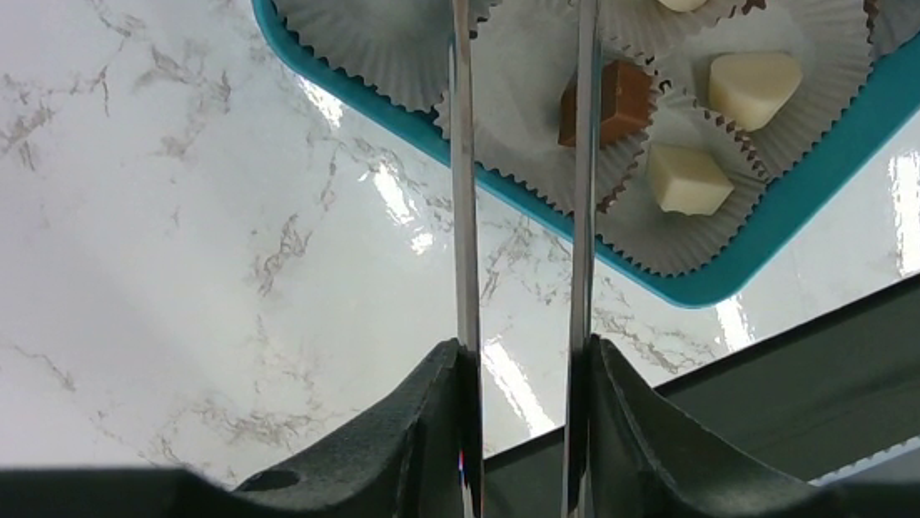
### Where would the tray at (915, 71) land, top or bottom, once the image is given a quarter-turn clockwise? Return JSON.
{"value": "bottom"}

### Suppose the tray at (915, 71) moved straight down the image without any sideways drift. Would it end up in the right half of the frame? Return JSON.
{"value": "yes"}

